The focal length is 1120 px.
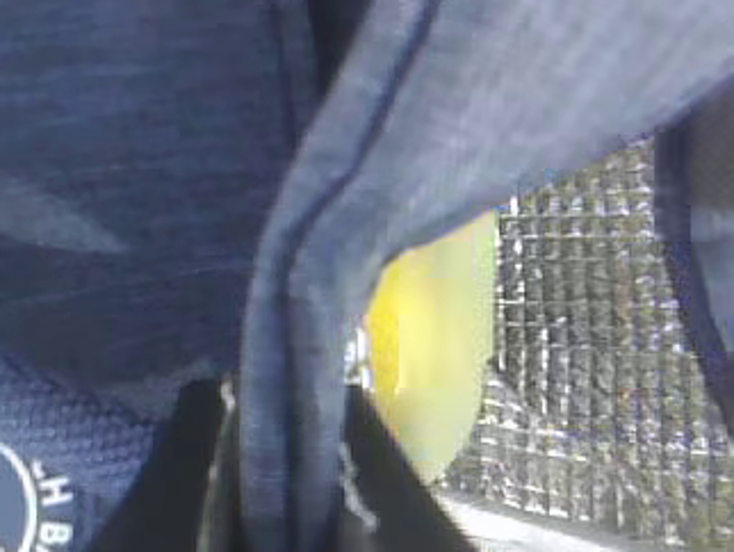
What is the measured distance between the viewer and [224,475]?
9.7 centimetres

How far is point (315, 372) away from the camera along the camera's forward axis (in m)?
0.096

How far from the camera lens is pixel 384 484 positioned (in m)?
0.096

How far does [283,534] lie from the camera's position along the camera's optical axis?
0.097 m

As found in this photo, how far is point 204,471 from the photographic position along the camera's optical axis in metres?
0.096

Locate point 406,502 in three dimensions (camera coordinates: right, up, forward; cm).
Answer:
(0.3, -1.8, 9.3)

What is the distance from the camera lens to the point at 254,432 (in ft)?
0.314

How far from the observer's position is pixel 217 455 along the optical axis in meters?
0.099

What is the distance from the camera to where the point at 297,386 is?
9.6cm

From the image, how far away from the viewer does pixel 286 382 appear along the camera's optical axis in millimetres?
96
